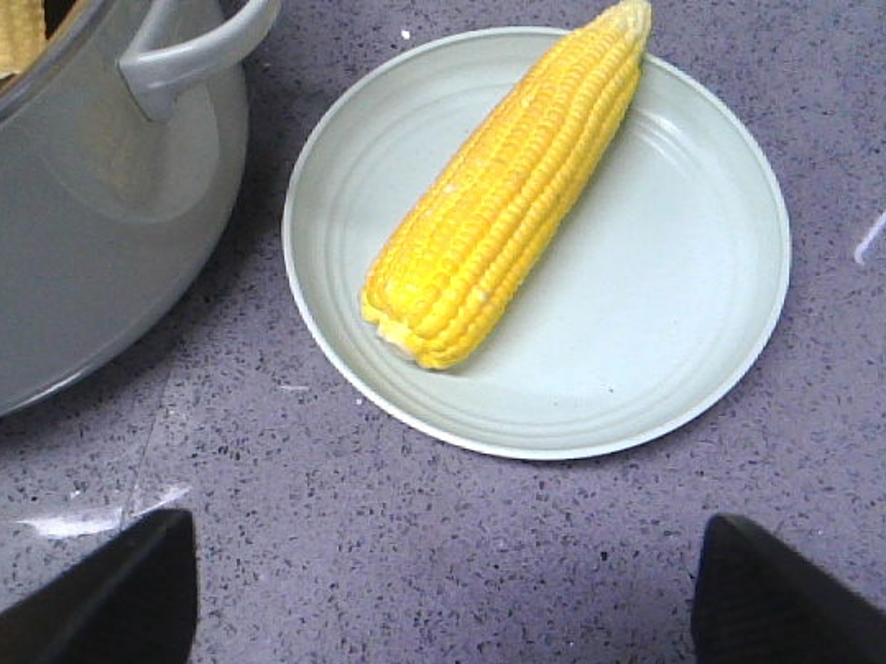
How far should you strafe to line up with the corn seen at <446, 275>? Use m.

0.002 to the left

Determine the axial distance between the fingertips and the corn seen at <446, 275>. Use m. Leave out the unit.

0.178

